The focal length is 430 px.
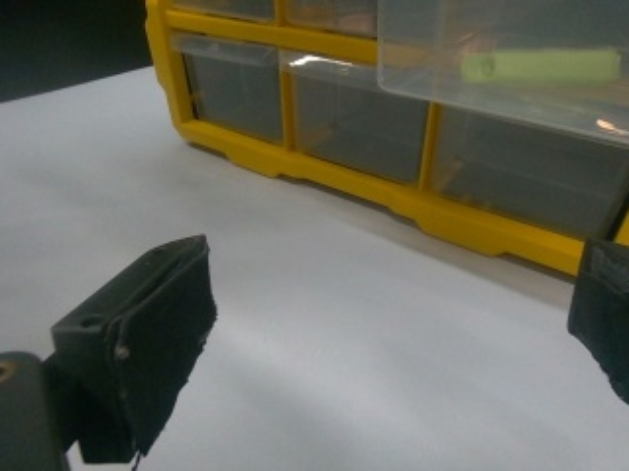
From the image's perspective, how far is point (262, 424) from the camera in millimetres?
189

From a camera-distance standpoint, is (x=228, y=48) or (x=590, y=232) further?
(x=228, y=48)

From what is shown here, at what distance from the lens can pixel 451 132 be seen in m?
0.26

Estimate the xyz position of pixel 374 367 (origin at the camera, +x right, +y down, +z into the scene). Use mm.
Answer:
(30, 65, 209)

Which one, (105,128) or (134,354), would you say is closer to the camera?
(134,354)

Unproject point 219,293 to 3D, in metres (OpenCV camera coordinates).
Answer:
(-0.056, 0.034, 0.258)

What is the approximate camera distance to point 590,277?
0.241 ft

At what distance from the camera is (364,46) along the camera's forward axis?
10.40 inches

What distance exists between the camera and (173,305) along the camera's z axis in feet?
0.26

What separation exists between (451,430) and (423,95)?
146 mm

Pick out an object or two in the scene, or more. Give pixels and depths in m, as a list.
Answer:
- pulled-out drawer (521, 108): 0.158 m
- cabinet (443, 222): 0.284 m

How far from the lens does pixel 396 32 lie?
0.17m

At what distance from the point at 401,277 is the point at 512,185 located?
0.09 meters

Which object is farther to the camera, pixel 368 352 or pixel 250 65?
pixel 250 65

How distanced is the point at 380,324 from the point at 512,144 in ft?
0.43

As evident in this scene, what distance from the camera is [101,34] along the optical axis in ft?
1.96

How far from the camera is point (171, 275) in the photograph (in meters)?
0.08

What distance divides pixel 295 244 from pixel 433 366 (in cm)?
12.6
